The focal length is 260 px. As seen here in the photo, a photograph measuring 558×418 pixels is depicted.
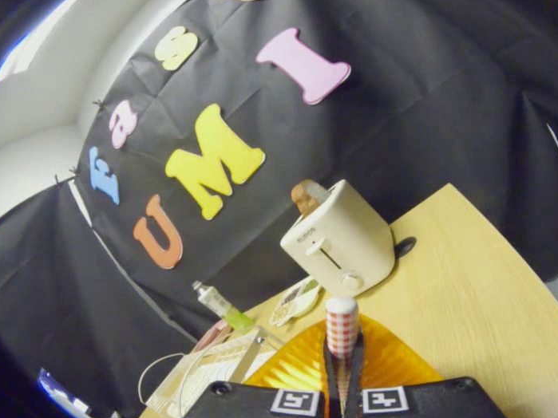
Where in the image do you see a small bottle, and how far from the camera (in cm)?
[221,305], 64.3 cm

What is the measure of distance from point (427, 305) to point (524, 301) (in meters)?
0.118

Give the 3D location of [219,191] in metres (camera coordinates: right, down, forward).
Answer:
(-0.209, -0.067, 0.872)

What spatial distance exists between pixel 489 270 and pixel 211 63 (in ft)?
3.275

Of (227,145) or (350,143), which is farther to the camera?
(227,145)

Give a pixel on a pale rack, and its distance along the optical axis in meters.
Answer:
(217, 373), 0.445 meters

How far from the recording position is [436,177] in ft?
1.898

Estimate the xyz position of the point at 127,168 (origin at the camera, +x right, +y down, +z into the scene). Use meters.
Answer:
(-0.726, -0.211, 1.029)

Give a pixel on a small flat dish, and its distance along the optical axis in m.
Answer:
[296,301], 0.538 m

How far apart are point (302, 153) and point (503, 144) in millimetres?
569

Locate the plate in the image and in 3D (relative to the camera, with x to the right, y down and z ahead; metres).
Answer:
(385, 360), at (0.038, 0.072, 0.080)

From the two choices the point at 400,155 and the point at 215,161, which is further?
the point at 215,161

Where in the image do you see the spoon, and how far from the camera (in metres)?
(342, 324), 0.092 metres

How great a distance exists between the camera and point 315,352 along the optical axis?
9.6cm

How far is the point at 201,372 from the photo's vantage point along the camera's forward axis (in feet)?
1.665

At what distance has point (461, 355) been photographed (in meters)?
0.134

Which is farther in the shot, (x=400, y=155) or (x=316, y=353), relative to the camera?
(x=400, y=155)

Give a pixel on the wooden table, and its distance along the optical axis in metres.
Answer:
[488, 321], 0.143 metres

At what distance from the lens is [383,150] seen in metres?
0.617

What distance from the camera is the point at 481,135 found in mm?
488

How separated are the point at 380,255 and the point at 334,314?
0.287 m

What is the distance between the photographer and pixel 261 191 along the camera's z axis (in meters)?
0.801

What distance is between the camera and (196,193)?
2.984 feet
